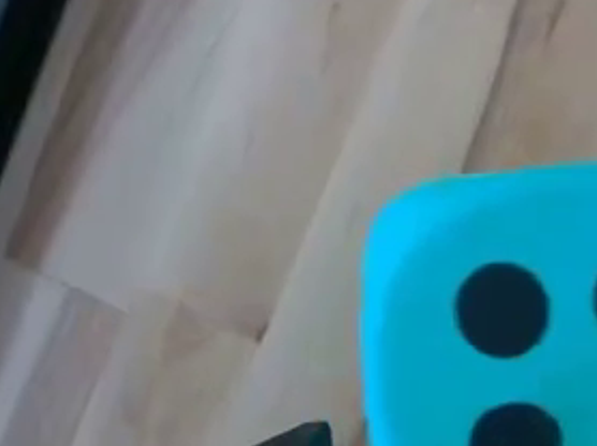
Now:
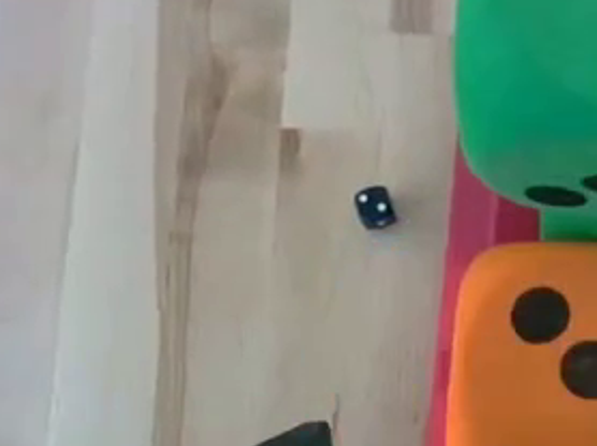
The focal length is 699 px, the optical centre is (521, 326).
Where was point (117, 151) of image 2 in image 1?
out of view
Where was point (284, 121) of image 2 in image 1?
out of view
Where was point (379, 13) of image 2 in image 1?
out of view
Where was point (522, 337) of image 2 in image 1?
out of view
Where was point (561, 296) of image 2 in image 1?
out of view
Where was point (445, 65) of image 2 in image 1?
out of view
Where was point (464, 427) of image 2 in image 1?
out of view
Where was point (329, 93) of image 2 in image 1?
out of view
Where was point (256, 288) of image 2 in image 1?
out of view
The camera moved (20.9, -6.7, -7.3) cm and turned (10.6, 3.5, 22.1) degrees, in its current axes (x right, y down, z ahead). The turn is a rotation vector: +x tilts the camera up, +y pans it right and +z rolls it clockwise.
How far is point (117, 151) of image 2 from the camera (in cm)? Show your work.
Same point in image 1: out of view, so can't triangulate
Depth by eye ~ 29.7 cm
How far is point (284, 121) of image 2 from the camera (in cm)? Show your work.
Same point in image 1: out of view, so can't triangulate
Depth by eye ~ 29.7 cm
